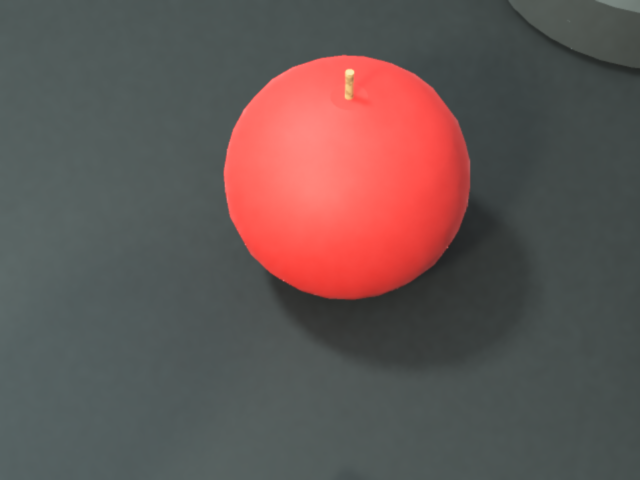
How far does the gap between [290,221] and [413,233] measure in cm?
3.7

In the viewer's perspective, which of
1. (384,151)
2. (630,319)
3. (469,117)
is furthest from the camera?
(469,117)

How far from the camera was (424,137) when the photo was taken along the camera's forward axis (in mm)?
382

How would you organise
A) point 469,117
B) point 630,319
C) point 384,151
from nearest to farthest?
point 384,151, point 630,319, point 469,117

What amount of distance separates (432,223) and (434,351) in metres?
0.05

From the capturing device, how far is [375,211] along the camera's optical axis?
0.38 m

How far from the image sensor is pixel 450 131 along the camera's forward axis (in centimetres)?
39.2

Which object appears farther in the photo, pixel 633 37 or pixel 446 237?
pixel 633 37

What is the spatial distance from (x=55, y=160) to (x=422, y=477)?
0.18 m

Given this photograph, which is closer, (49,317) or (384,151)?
(384,151)

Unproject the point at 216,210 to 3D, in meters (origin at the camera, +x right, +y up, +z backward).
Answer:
(-0.037, 0.011, -0.451)

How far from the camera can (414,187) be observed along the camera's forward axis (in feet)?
1.24

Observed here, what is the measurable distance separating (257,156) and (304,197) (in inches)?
0.84

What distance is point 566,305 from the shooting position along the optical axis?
425 mm

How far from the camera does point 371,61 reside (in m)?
0.40

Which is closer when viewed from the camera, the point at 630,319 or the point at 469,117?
the point at 630,319

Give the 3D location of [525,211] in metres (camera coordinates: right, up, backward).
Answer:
(0.073, 0.010, -0.451)

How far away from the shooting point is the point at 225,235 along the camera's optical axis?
0.44 metres

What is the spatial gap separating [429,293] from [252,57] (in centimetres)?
13.2

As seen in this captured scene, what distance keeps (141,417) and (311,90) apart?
115mm

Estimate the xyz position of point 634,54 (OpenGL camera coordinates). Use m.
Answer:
(0.121, 0.071, -0.486)

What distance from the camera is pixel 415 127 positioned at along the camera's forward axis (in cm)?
38.2

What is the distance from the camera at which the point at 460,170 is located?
39.3cm
